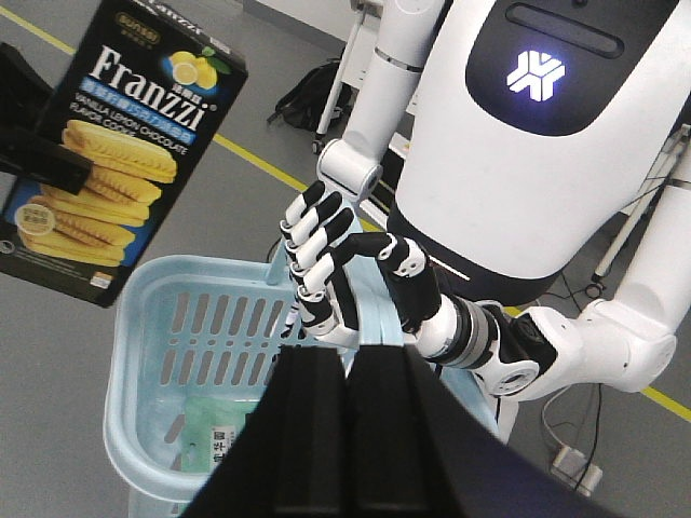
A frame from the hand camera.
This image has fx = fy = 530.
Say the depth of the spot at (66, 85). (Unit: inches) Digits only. 11.3
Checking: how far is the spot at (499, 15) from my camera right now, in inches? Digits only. 24.2
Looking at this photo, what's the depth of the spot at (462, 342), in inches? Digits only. 16.5
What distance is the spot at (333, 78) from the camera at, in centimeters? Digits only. 251.4
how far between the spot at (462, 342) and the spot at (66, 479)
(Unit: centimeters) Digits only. 115.3
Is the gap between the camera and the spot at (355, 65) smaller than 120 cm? no
